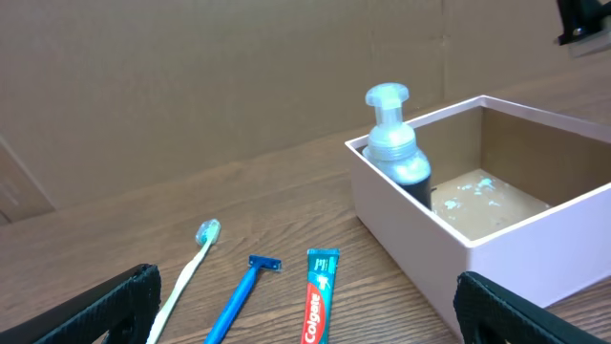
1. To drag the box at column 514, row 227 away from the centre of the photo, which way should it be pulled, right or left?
right
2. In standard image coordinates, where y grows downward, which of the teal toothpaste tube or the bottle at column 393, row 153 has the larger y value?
the teal toothpaste tube
